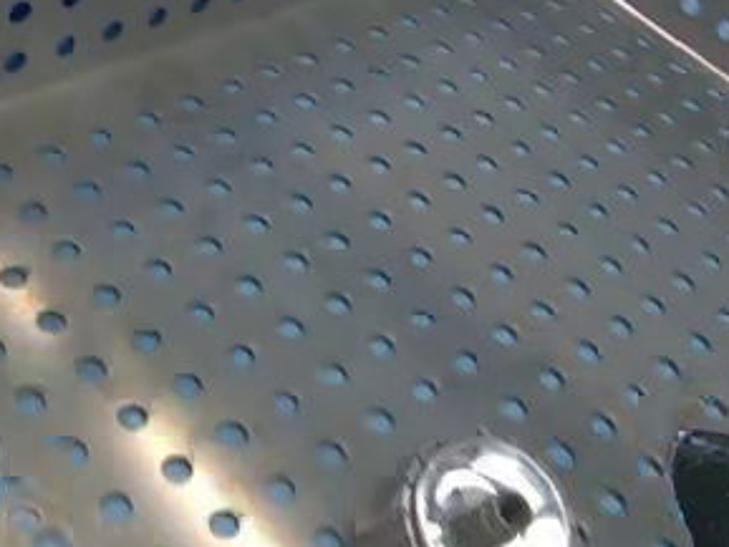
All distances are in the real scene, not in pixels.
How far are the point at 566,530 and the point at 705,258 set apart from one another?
0.502 feet

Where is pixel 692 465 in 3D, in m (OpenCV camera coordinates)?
(0.032, 0.019, 0.102)

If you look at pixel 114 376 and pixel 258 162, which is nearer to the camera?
pixel 114 376

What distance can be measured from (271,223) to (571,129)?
12.5cm

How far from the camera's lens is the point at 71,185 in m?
0.26

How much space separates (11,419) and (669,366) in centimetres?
18.0

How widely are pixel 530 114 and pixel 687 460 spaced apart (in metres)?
0.26

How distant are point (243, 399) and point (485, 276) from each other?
89mm

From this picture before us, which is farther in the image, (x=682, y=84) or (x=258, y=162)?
(x=682, y=84)

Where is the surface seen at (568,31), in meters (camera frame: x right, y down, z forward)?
(0.074, -0.090, 0.392)

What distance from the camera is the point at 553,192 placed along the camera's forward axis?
326 millimetres

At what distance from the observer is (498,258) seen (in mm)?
298

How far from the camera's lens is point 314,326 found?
0.844 feet

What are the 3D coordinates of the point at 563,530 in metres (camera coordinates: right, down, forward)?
(0.040, 0.052, 0.203)

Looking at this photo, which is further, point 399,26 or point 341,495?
point 399,26

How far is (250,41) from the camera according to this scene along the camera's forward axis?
1.082 feet

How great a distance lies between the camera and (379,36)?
35.6 cm

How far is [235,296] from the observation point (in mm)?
255

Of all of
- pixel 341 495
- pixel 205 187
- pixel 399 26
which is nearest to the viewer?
pixel 341 495

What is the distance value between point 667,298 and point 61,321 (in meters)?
0.18

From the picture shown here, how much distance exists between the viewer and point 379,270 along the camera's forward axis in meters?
0.28

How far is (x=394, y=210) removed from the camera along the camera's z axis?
29.7 centimetres

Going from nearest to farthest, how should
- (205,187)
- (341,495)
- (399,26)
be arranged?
(341,495) → (205,187) → (399,26)
